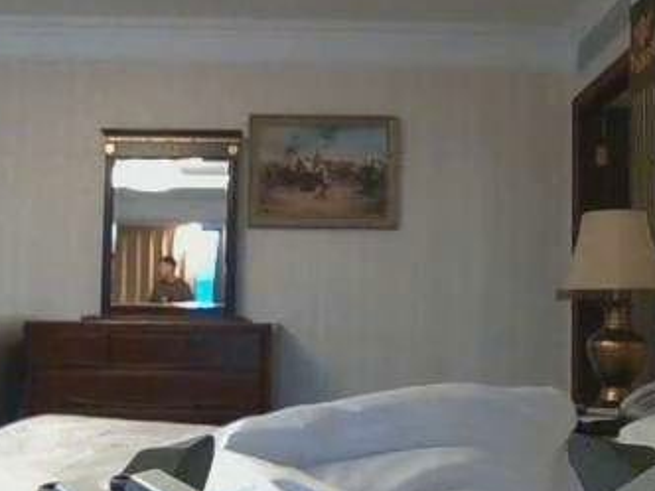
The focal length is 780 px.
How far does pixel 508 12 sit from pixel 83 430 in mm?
3026

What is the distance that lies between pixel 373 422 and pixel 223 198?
10.340 feet

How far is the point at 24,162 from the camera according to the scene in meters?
4.108

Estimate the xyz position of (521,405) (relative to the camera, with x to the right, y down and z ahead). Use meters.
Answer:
(0.355, 0.292, 1.401)

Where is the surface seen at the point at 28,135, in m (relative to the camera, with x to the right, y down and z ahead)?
(-1.559, -0.575, 4.121)

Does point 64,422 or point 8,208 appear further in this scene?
point 8,208

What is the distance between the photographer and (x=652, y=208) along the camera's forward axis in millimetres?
2971

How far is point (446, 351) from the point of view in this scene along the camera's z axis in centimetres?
400.0

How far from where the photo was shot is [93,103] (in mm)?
4135

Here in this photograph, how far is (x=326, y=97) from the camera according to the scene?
4.128 metres

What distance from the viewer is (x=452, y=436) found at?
108.4 centimetres

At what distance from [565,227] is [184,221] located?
6.514 ft

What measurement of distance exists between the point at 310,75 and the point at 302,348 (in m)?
1.430

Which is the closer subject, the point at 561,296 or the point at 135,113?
the point at 561,296

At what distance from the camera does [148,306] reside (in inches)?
157.67

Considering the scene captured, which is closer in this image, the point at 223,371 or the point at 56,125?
the point at 223,371

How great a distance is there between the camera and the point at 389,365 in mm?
3996
